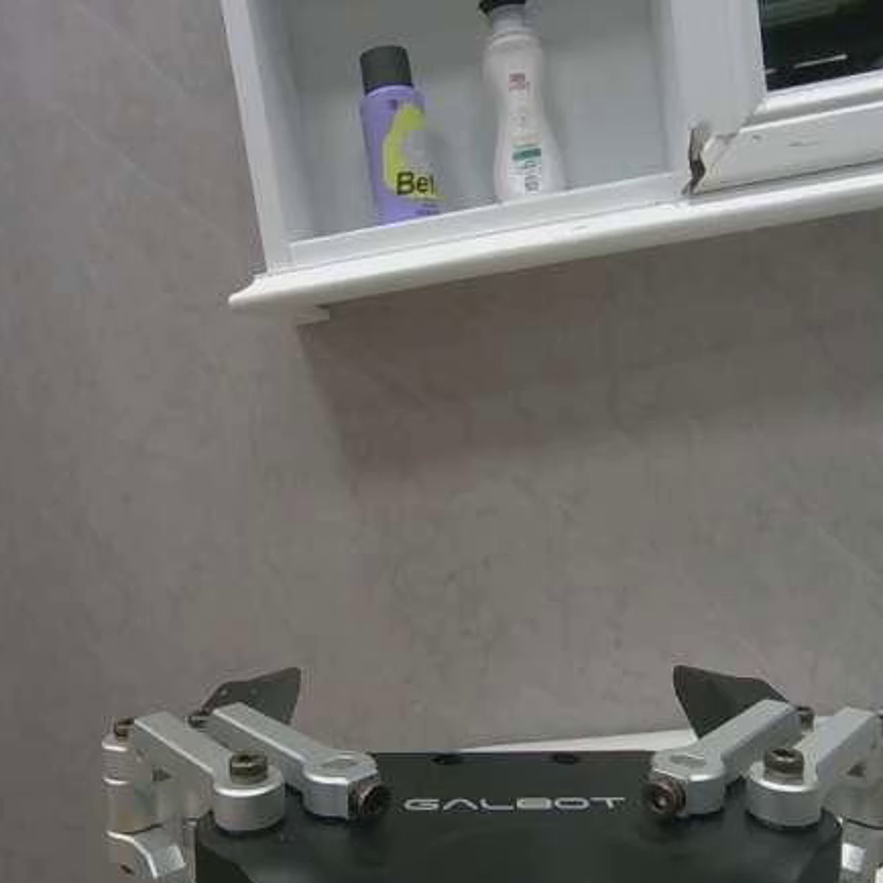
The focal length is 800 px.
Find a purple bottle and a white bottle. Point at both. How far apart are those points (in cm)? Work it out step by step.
Purple bottle: at (405, 188), depth ≈ 53.5 cm
White bottle: at (527, 163), depth ≈ 53.9 cm
Difference in the image plane ≈ 8.5 cm
Depth difference = 53.9 − 53.5 = 0.4 cm
Distance = √(difference in the image plane² + depth difference²) = √(8.5² + 0.4²) = 8.5 cm
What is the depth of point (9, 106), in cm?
64.7
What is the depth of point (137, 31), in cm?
62.5
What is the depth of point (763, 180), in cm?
47.2
